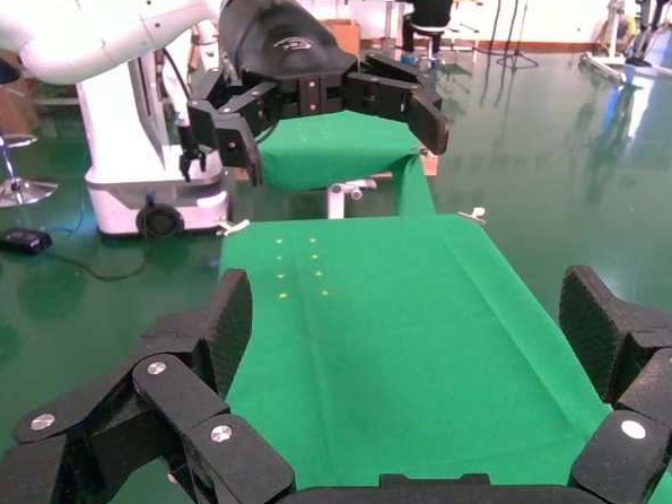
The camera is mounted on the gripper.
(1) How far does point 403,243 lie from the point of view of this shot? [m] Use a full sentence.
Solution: The camera sees point 403,243 at a depth of 1.002 metres.
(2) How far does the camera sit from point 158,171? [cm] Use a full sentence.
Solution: From the lens, point 158,171 is about 187.8 centimetres away.
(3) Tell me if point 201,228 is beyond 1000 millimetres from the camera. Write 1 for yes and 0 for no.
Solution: 1
